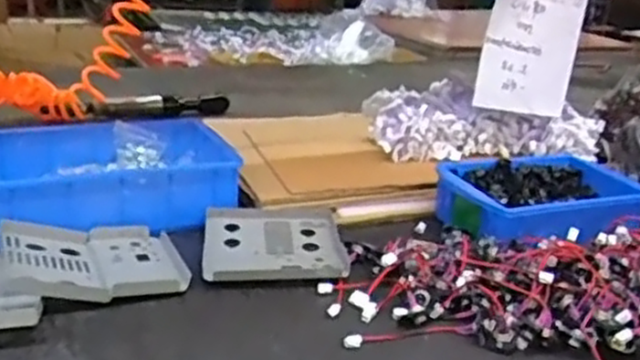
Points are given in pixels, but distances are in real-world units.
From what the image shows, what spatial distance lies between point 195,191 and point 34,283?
0.772ft

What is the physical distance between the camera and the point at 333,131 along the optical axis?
4.145 ft

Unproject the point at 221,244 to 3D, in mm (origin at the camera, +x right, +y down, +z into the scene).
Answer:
(-115, 77, 869)

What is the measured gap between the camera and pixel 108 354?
656 mm

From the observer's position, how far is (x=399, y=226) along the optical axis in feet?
3.16

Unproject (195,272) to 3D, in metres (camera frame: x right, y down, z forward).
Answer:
(-0.128, 0.097, 0.768)

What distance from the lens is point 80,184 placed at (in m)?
0.84

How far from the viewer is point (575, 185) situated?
1028 millimetres

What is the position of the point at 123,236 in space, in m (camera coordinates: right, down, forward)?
(-0.225, 0.066, 0.869)

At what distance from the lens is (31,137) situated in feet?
3.25

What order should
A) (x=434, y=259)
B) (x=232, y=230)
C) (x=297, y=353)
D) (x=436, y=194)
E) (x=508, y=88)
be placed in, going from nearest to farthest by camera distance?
1. (x=297, y=353)
2. (x=434, y=259)
3. (x=232, y=230)
4. (x=436, y=194)
5. (x=508, y=88)

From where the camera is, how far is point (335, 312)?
0.72 metres

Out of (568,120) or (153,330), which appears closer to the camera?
(153,330)

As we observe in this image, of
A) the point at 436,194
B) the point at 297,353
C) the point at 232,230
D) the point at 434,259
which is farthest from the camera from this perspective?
the point at 436,194

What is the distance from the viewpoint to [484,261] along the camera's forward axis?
758 mm

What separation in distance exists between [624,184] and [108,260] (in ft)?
2.25

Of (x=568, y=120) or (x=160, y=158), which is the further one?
(x=568, y=120)

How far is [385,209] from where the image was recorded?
38.47 inches

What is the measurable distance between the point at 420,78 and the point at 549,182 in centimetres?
131.0

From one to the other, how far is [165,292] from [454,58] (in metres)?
1.86

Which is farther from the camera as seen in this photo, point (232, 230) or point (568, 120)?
point (568, 120)

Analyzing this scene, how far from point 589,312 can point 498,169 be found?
0.35m

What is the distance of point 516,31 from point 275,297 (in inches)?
23.01
